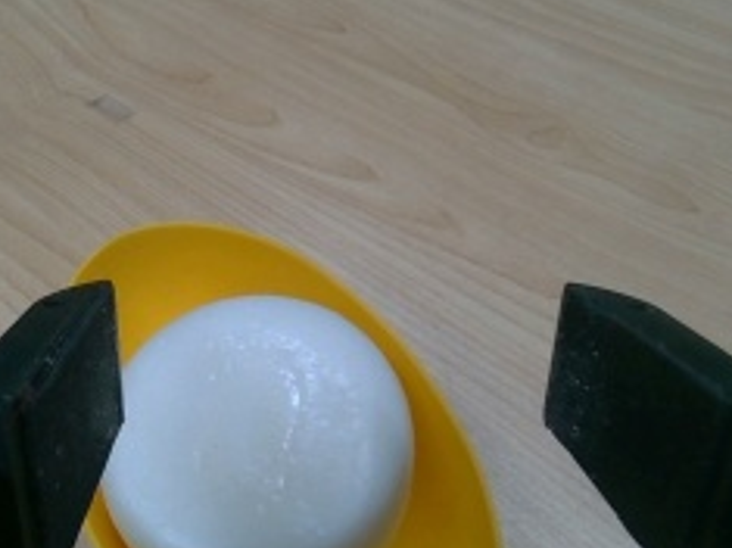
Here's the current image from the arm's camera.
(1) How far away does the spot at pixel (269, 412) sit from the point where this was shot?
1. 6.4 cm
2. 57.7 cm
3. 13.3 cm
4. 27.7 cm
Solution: 3
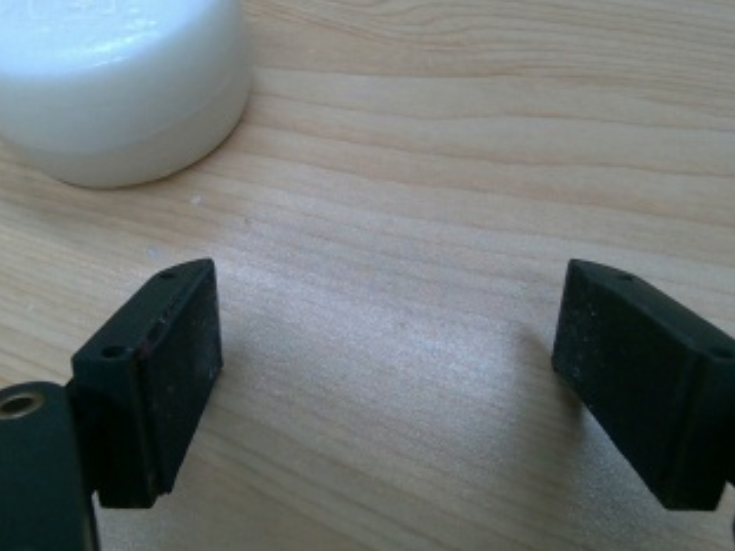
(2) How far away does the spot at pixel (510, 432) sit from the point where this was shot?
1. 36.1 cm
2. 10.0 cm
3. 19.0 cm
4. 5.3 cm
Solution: 2
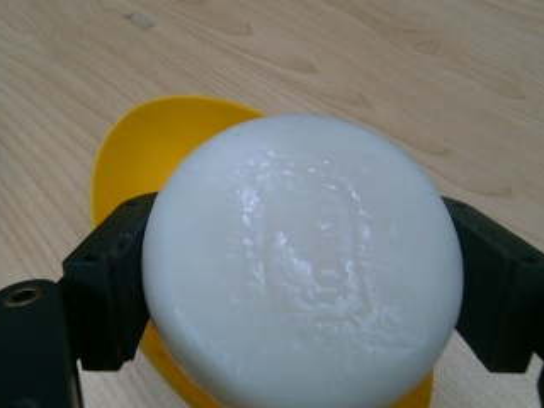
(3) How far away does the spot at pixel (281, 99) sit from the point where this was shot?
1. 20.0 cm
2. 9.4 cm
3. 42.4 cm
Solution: 1
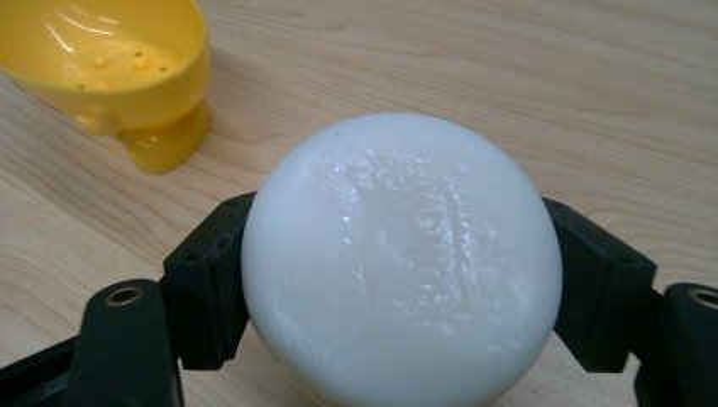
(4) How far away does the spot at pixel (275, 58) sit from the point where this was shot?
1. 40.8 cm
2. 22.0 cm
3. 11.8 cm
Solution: 2
